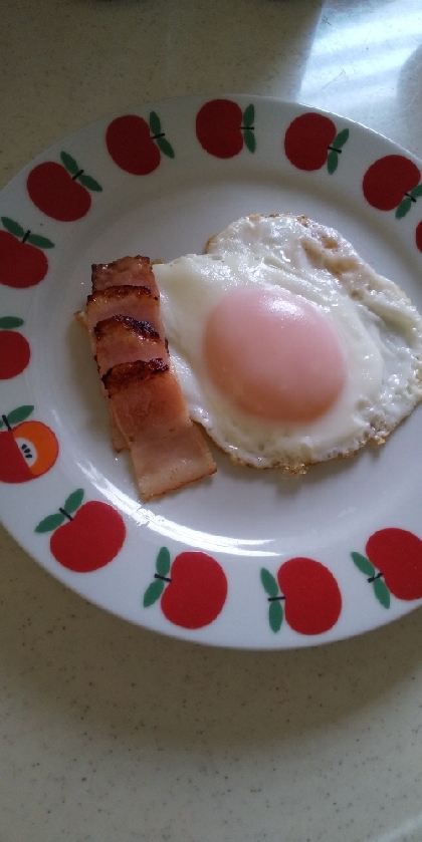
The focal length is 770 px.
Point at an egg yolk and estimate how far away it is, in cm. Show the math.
Position in the image: (274, 354)
Edges: (213, 309), (335, 400)
Span in pixels = √((335 - 213)² + (400 - 309)²) = 152 px
Actual span ≈ 4.8 cm
Depth = focal length × actual span / span in pixels = 770 × 4.8 / 152 = 24.3 cm
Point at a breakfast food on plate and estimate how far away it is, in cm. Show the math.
Position in the image: (143, 378)
Edges: (109, 264), (173, 489)
Span in pixels = √((173 - 109)² + (489 - 264)²) = 234 px
Actual span ≈ 7.2 cm
Depth = focal length × actual span / span in pixels = 770 × 7.2 / 234 = 23.7 cm
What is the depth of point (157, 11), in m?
0.311
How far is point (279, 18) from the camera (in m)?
0.319
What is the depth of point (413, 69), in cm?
33.2
